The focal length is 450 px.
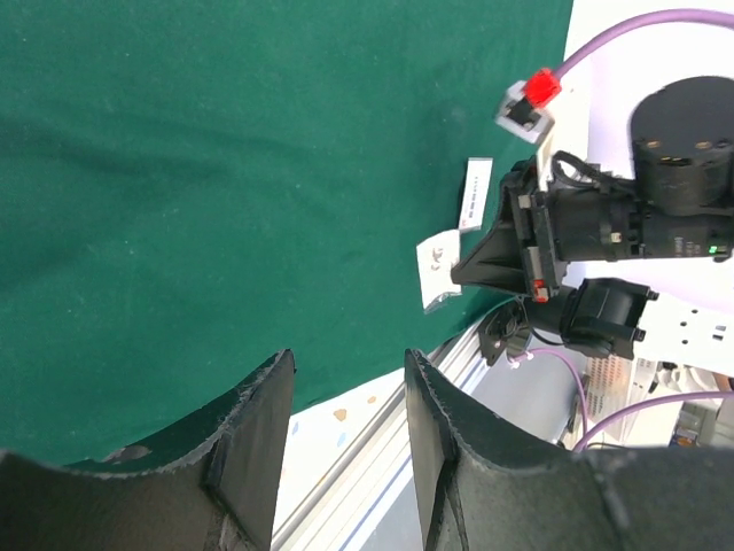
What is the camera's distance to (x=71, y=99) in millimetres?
174

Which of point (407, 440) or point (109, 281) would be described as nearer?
point (109, 281)

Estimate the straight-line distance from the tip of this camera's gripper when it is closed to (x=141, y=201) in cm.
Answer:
12.8

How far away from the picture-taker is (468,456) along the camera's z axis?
65 mm

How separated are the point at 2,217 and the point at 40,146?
0.100ft

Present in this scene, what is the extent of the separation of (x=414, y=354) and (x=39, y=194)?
159 millimetres

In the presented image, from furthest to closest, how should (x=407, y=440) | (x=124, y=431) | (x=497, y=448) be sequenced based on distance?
(x=407, y=440), (x=124, y=431), (x=497, y=448)

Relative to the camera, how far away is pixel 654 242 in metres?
0.296

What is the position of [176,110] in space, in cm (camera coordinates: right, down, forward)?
(-9.2, -7.8, 20.5)

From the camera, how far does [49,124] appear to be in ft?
0.561

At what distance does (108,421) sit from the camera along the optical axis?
0.216m

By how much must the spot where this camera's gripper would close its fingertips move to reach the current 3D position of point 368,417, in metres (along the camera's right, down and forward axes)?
(0.003, 0.097, 0.246)

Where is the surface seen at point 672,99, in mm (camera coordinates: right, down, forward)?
(163, -98, 242)

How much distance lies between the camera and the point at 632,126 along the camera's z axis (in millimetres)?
246

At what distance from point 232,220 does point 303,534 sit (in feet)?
0.878

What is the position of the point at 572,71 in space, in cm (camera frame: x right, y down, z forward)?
(25.3, -26.4, 56.5)

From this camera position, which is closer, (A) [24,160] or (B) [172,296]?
(A) [24,160]

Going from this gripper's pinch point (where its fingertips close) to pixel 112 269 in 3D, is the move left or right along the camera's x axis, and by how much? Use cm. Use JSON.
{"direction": "left", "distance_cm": 11.1}

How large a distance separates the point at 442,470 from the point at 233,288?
0.663ft

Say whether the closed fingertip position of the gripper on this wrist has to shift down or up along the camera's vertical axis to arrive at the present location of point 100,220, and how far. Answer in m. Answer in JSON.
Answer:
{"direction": "up", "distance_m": 0.050}

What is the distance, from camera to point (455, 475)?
64mm

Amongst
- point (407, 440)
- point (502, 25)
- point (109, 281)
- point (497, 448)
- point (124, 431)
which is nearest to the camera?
point (497, 448)

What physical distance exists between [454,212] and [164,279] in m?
0.274

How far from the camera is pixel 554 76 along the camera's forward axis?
0.293 meters

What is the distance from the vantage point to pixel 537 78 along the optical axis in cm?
29.1

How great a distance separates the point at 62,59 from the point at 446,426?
194 mm

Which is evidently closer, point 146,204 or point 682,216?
point 146,204
